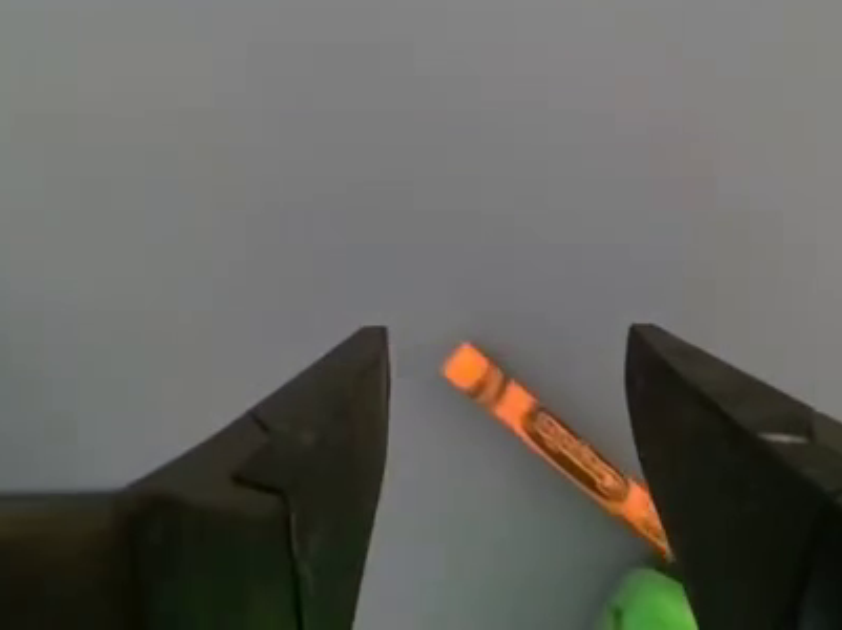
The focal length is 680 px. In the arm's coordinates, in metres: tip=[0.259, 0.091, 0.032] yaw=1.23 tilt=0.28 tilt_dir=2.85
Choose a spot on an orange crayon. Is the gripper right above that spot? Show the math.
Orange crayon: pixel (500, 395)
Where the gripper would land: (495, 318)
Offset right in the picture ≈ 0.000 m
Offset up in the picture ≈ -0.016 m
Picture right, in the arm's axes = (cos(yaw), sin(yaw)) = (cos(1.23), sin(1.23)) = (0.334, 0.942)
Picture up, in the arm's axes = (-sin(yaw), cos(yaw)) = (-0.942, 0.334)
Move = offset right · picture right + offset up · picture up = 0.000 · (0.334, 0.942) + (-0.016) · (-0.942, 0.334) = (0.015, -0.005) m
Target = tip + move = (0.259, 0.091) + (0.015, -0.005) = (0.274, 0.086) m
Length of the move = √(0.015² + (-0.005)²) = 0.016 m
Lined up (within 0.02 m)? 0.016 < 0.02, so yes
